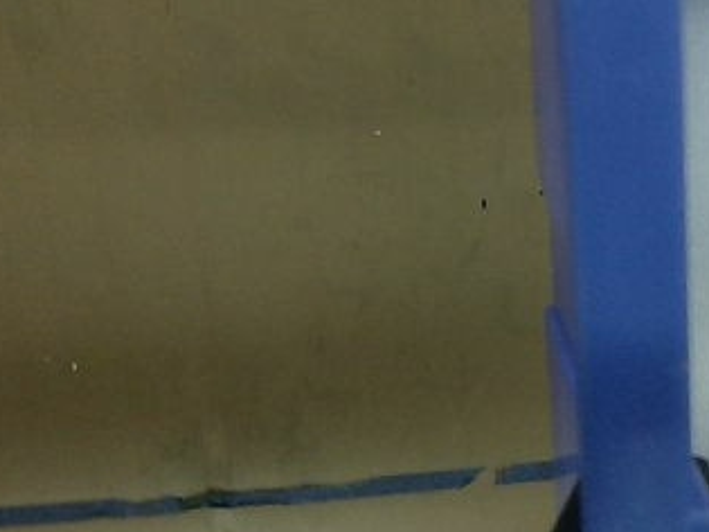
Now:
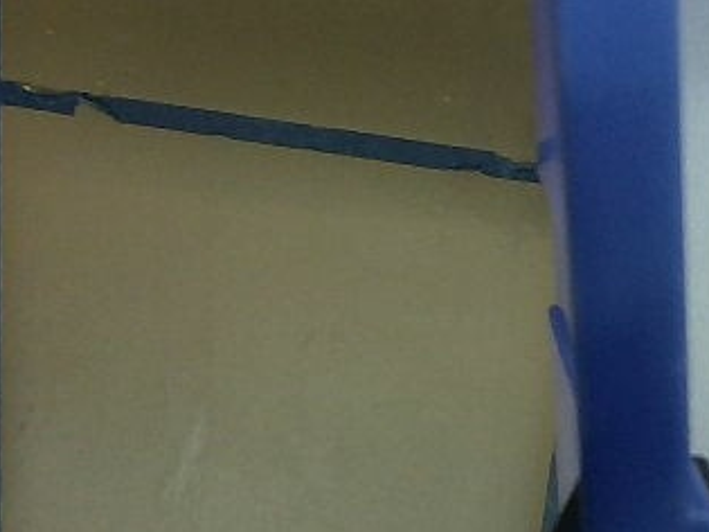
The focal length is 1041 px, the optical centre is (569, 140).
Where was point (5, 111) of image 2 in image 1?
out of view
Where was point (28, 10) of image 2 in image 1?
out of view
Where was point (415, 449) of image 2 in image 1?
out of view
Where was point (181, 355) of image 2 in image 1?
out of view
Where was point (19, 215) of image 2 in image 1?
out of view
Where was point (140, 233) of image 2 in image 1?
out of view
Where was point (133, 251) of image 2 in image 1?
out of view
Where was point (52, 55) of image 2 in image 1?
out of view
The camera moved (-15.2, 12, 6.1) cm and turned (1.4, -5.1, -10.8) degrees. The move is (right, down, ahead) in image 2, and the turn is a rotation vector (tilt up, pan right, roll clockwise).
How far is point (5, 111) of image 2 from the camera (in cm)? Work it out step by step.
In image 1: out of view, so can't triangulate
Estimated depth ≈ 39.8 cm
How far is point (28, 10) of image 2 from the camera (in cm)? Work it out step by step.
In image 1: out of view, so can't triangulate
Estimated depth ≈ 38.9 cm
